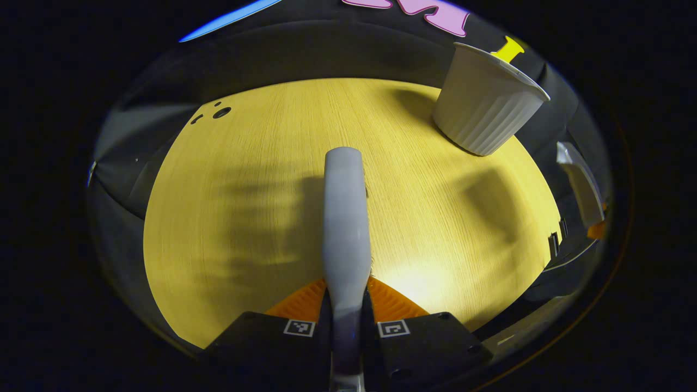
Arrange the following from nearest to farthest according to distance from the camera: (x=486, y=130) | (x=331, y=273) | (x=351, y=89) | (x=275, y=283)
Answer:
(x=331, y=273) < (x=275, y=283) < (x=486, y=130) < (x=351, y=89)

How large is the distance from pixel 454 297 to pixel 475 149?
35.9cm

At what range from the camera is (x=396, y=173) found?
28.2 centimetres

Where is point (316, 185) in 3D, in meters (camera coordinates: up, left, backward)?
(0.023, 0.046, -0.249)

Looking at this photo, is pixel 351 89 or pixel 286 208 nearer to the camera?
pixel 286 208

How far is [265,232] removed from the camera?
211 millimetres

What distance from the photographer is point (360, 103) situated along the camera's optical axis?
0.368 meters

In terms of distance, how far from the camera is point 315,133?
0.983ft

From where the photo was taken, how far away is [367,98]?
0.383m

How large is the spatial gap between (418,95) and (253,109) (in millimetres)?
495

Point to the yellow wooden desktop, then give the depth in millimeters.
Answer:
[261,163], 259 millimeters

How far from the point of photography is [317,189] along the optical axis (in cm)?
24.7

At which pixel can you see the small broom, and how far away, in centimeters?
[343,218], 13.5 centimeters

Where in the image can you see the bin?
(488, 104)

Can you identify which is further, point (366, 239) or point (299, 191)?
point (299, 191)

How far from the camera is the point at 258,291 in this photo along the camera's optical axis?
173 millimetres

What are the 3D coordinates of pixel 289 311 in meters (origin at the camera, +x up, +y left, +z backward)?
(-0.082, 0.038, -0.085)

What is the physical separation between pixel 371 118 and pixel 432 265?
0.345 m

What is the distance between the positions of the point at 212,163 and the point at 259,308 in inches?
11.62

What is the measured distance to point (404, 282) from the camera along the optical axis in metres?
0.199
